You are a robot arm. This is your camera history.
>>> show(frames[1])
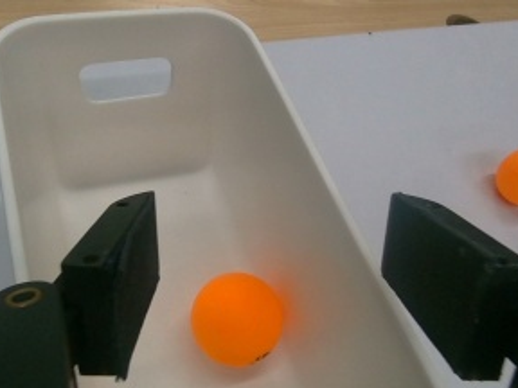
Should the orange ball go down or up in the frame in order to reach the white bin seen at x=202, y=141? up
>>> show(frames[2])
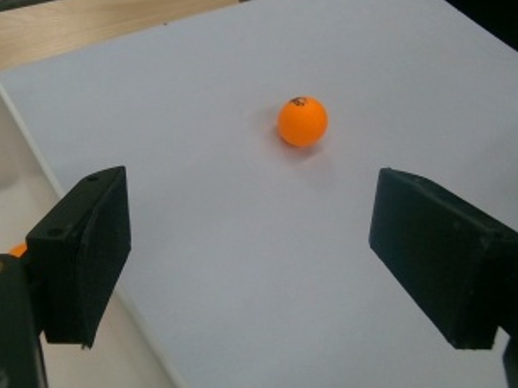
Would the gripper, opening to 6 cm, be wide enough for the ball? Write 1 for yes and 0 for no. 1
